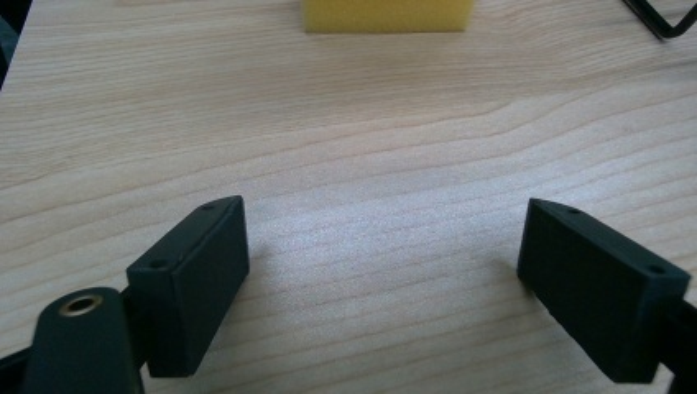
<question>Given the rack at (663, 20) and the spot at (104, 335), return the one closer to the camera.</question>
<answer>the spot at (104, 335)</answer>
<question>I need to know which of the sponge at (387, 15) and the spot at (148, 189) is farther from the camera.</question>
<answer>the sponge at (387, 15)</answer>
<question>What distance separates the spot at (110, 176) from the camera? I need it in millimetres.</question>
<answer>about 119 mm</answer>
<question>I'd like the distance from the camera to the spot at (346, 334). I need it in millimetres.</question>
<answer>about 96 mm</answer>
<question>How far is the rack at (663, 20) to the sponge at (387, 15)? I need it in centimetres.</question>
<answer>about 11.7 cm</answer>
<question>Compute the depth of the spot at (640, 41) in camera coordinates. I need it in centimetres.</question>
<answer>about 15.0 cm</answer>
